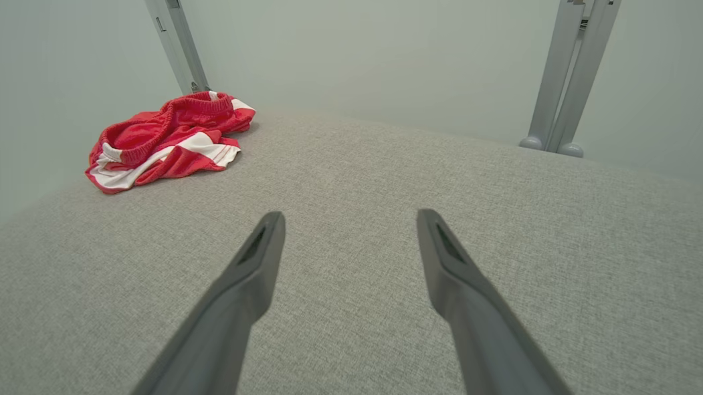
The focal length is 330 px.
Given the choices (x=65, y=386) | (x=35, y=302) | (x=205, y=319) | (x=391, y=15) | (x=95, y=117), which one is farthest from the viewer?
(x=95, y=117)

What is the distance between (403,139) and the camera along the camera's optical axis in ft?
1.332

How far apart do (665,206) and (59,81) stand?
41.98 inches

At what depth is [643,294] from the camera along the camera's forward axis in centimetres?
20.6

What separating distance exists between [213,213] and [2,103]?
72.1 centimetres

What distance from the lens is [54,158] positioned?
0.740 m

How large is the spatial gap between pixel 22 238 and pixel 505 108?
0.738 metres

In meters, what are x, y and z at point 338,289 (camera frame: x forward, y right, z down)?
(0.227, -0.009, 0.063)

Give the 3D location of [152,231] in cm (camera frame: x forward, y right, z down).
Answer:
(29.8, -18.4, 3.2)

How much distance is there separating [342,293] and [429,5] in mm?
579

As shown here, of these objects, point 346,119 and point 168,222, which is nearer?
point 168,222

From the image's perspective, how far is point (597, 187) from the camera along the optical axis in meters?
0.299

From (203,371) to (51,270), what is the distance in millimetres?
329

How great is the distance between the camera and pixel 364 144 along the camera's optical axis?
392mm

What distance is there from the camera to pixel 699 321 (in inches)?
7.47

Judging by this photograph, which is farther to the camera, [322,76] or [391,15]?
[322,76]

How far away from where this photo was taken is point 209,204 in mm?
320

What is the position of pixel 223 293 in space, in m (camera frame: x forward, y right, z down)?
(0.075, -0.029, 0.022)

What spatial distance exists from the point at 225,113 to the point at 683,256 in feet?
1.504

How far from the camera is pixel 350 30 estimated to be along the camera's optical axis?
0.707 meters

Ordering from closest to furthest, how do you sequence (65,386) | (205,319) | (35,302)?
(205,319) → (65,386) → (35,302)

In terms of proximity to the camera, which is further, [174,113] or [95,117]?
[95,117]

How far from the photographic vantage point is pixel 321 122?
468 mm
